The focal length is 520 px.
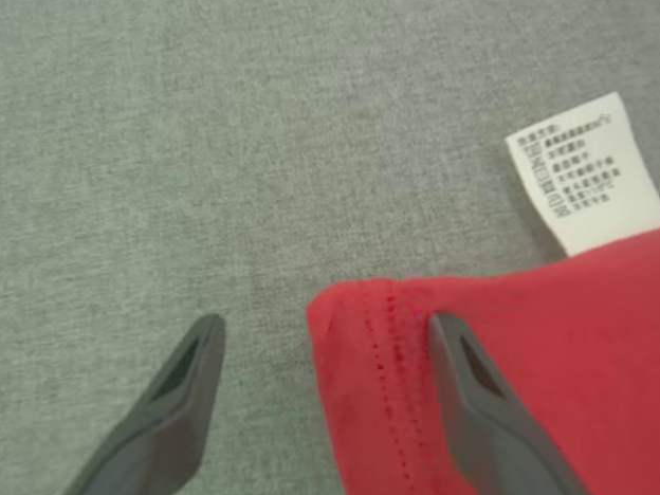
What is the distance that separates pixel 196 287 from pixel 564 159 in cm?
9.1

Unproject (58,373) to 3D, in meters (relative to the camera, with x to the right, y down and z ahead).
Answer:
(-0.062, 0.029, 0.112)

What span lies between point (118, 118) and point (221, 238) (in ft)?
0.154

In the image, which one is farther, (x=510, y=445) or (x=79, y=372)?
(x=79, y=372)

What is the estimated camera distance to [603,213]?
11.9 cm

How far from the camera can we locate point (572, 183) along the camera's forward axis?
0.121 metres

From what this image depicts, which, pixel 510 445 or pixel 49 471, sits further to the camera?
pixel 49 471

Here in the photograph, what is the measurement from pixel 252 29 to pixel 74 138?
0.189 feet

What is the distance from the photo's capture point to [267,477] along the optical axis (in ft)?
0.334

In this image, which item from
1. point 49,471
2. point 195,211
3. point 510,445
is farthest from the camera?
point 195,211

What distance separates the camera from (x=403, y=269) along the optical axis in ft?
0.389

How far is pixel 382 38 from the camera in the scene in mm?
149

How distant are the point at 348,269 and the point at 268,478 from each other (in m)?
0.050

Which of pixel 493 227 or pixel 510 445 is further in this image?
pixel 493 227

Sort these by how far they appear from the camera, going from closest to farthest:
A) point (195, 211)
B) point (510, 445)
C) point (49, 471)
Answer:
1. point (510, 445)
2. point (49, 471)
3. point (195, 211)

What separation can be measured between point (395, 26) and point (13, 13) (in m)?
0.115

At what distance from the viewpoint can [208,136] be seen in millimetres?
136

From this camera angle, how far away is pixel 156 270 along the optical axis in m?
0.121

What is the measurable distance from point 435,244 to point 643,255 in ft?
0.154

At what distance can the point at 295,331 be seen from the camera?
11.4 cm

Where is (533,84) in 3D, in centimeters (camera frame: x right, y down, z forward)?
(5.3, -4.3, 14.0)

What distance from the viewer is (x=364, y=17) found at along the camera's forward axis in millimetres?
152

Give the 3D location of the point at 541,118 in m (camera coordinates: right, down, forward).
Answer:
(0.054, -0.033, 0.136)
